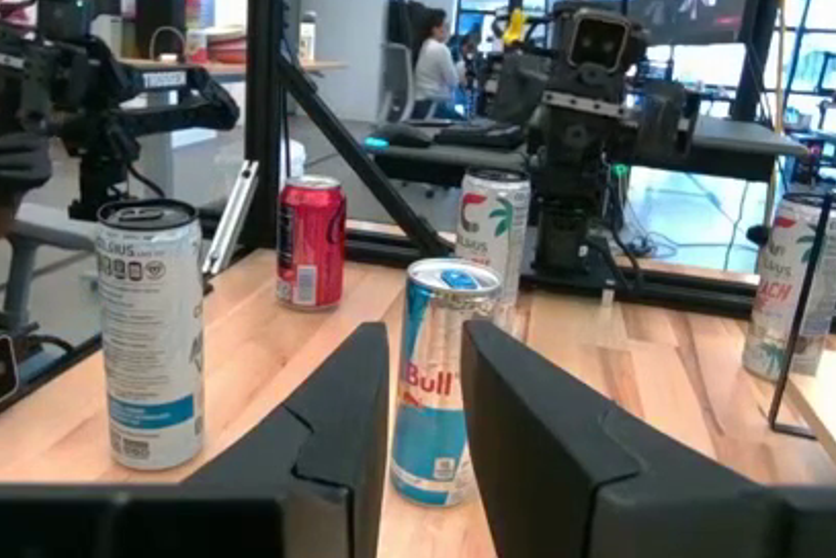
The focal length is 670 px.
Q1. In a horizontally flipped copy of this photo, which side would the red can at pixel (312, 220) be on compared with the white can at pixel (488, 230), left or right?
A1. right

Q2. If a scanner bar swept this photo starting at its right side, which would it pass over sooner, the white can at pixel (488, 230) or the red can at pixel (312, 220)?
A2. the white can

